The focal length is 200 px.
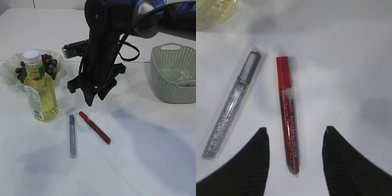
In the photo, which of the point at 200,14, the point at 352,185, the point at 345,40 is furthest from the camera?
the point at 345,40

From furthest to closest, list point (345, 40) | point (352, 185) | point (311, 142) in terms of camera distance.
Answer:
1. point (311, 142)
2. point (345, 40)
3. point (352, 185)

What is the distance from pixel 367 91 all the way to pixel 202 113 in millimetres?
179

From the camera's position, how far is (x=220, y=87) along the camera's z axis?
0.709ft

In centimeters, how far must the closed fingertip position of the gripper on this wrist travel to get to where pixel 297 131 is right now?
9.6

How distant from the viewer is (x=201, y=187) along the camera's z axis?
2.57 inches

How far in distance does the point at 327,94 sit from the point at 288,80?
0.146 ft

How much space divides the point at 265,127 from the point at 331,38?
11.6 centimetres

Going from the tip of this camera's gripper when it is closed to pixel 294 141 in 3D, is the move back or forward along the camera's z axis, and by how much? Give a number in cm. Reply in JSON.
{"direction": "forward", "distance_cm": 9.0}

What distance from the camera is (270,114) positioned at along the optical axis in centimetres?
21.9

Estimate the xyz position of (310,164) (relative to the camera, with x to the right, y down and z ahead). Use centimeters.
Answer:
(1.9, 7.5, 22.9)

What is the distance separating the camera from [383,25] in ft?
0.633

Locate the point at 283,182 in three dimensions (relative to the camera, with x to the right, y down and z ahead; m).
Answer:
(-0.011, 0.097, 0.236)

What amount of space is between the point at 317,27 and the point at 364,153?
0.469 feet

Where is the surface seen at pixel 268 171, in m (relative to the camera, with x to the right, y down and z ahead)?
(-0.029, 0.085, 0.234)

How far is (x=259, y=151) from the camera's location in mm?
92

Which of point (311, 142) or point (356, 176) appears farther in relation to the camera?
point (311, 142)

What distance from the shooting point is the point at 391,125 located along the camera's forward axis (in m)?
0.213

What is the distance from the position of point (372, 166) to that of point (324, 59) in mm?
141

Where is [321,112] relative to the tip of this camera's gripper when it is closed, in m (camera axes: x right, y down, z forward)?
(0.029, -0.005, 0.093)

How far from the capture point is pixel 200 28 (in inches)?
7.55

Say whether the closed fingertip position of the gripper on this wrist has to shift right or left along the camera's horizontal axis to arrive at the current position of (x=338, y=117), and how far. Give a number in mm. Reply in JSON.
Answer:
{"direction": "right", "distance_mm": 47}

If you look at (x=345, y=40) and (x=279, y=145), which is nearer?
(x=345, y=40)

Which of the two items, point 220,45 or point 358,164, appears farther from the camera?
point 220,45

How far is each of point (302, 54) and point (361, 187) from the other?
158mm

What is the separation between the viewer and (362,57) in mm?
200

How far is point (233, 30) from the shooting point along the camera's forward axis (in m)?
0.203
